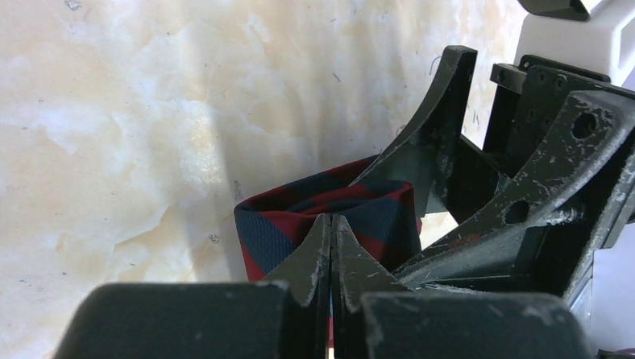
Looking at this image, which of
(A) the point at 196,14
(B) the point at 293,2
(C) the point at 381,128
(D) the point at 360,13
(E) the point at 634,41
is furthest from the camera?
(C) the point at 381,128

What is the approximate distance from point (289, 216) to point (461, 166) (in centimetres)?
11.1

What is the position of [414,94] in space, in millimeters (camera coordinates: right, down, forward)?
(73, -64, 258)

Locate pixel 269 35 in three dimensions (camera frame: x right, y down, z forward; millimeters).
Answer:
(-24, -74, 179)

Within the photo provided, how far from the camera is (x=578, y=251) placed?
0.115 m

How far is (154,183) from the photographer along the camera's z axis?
0.500 ft

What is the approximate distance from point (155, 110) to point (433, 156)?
0.480ft

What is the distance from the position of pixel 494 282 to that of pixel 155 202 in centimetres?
14.5

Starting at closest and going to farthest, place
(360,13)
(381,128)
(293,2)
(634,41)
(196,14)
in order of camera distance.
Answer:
(634,41), (196,14), (293,2), (360,13), (381,128)

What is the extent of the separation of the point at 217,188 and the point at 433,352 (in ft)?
0.502

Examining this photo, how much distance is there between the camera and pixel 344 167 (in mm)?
212

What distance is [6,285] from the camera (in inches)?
4.96

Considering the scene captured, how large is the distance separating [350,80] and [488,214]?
128 mm

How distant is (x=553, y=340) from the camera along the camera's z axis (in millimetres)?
30

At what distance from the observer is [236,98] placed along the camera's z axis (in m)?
0.172

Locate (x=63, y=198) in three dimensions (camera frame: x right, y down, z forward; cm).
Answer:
(-9.5, 0.7, 13.3)

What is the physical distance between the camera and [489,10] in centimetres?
31.6

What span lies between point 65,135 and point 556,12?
0.199 metres

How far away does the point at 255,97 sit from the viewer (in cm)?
17.8

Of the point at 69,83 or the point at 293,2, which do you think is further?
the point at 293,2

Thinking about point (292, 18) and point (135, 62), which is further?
point (292, 18)

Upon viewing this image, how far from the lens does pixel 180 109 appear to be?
156 millimetres
